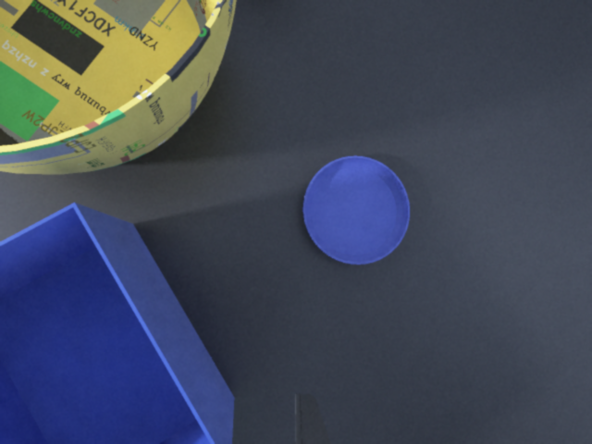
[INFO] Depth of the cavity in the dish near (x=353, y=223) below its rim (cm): 1
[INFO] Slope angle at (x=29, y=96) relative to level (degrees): 0
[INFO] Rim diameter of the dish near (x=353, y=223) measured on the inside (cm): 8
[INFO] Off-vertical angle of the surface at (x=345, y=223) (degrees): 90
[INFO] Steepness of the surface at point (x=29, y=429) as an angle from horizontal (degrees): 90
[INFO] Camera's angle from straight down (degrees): 9
